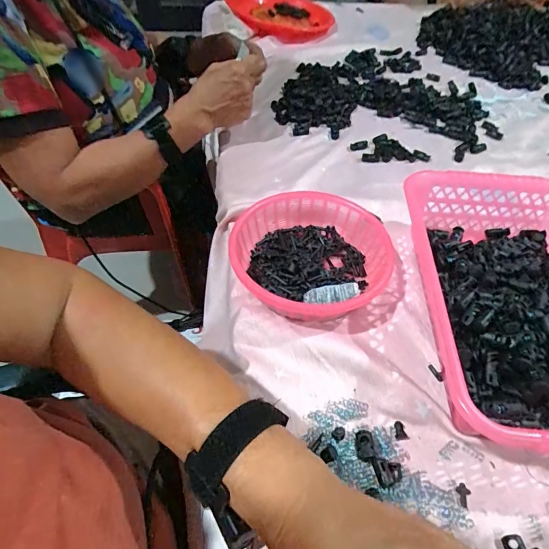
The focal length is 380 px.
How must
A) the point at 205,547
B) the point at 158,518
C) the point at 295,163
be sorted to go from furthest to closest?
1. the point at 295,163
2. the point at 158,518
3. the point at 205,547

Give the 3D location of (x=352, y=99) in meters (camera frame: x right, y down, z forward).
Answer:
(0.142, -0.319, 0.699)

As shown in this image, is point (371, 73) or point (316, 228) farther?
point (371, 73)

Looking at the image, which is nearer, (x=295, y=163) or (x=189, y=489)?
(x=189, y=489)

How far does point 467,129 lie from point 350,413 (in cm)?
55.1

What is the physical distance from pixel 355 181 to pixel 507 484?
398mm

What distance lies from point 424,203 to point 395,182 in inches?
3.89

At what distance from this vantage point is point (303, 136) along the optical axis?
2.067 feet

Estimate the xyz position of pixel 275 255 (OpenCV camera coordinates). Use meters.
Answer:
(0.001, -0.021, 0.443)

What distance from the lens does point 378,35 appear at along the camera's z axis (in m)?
0.91

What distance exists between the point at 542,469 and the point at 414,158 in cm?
44.0

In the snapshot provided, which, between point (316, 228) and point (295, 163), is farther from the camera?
point (295, 163)

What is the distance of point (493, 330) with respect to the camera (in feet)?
1.07

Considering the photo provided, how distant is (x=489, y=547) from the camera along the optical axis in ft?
0.93

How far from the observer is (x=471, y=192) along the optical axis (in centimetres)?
45.9

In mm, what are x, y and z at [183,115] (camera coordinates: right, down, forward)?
(-127, -221, 535)

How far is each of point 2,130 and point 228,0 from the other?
0.73 meters

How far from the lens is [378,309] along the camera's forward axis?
0.42 meters

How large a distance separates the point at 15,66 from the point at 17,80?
0.049ft

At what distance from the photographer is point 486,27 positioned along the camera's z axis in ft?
2.83

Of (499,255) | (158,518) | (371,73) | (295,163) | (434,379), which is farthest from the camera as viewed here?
(371,73)

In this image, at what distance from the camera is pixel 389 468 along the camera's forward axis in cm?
30.8

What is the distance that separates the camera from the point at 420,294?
42.3cm
